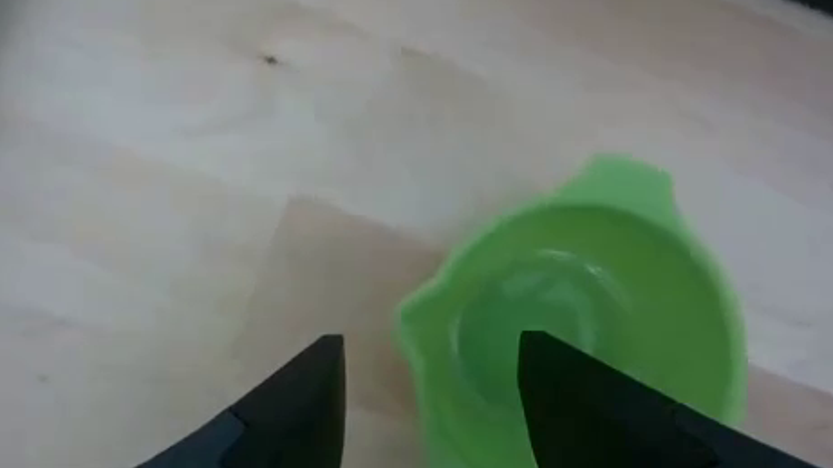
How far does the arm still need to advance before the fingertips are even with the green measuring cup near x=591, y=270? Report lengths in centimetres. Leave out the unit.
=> 2.0
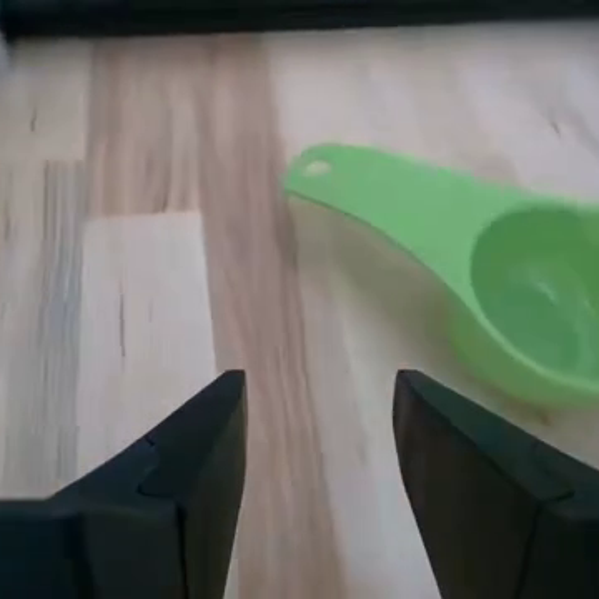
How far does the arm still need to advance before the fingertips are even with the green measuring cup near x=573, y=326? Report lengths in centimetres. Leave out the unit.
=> 6.5
